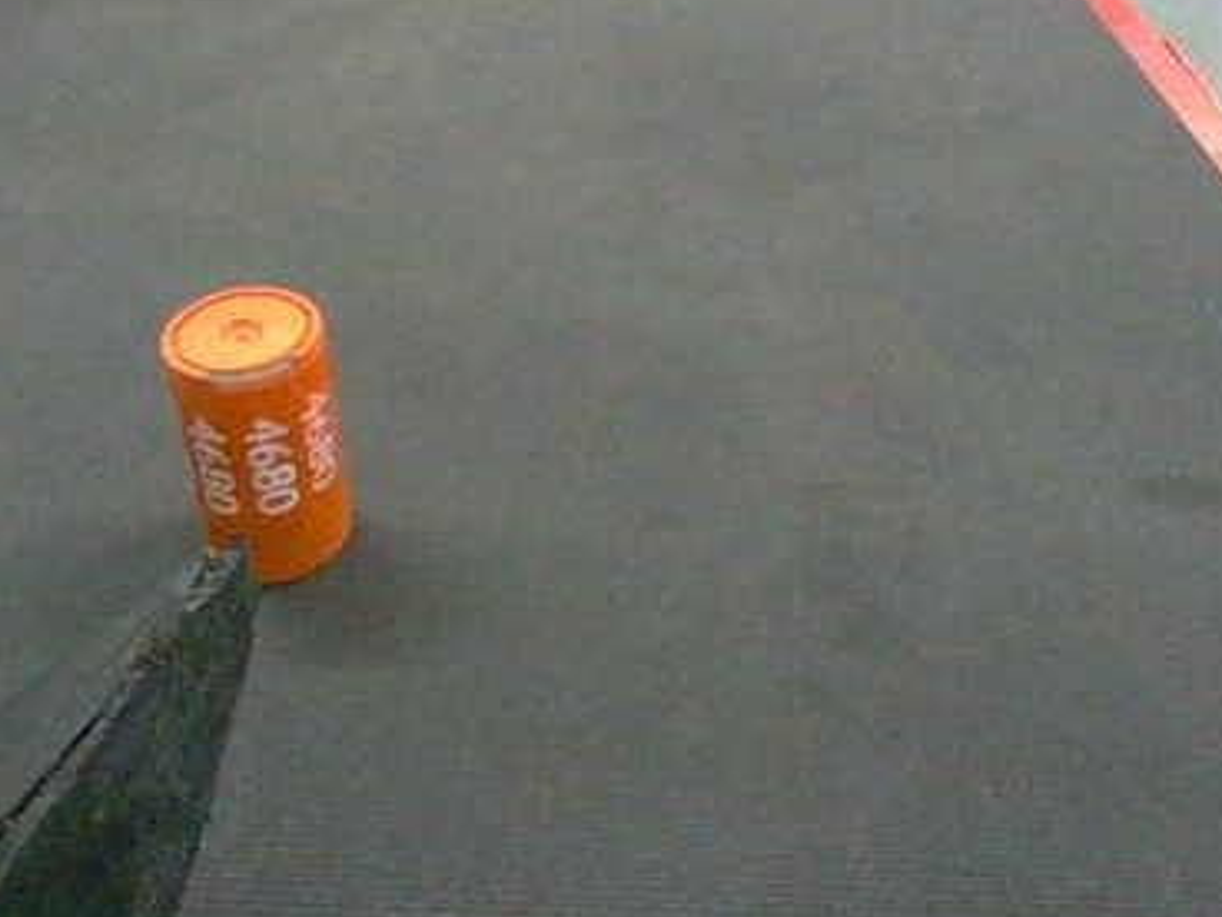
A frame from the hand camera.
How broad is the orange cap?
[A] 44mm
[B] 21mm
[A] 44mm
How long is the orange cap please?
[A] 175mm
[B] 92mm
[B] 92mm
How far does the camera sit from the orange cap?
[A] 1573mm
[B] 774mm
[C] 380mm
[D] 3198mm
[C] 380mm
